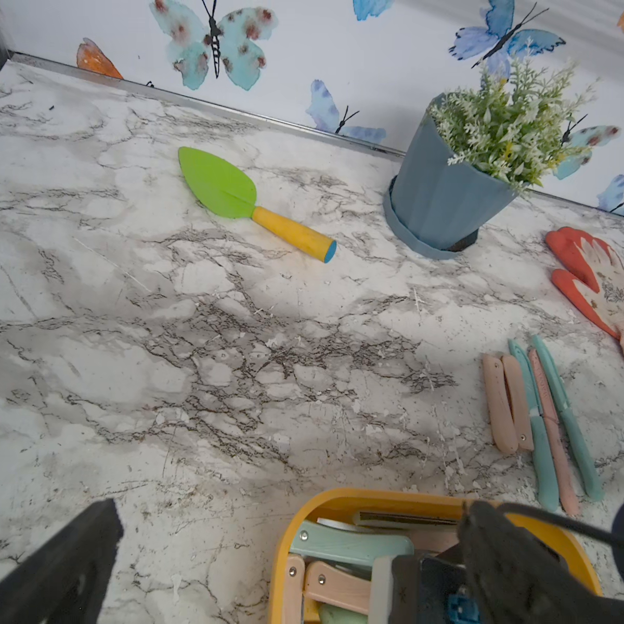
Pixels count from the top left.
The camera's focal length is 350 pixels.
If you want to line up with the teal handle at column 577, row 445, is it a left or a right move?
right
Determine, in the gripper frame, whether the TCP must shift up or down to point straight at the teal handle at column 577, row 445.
down
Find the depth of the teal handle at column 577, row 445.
0.377 m
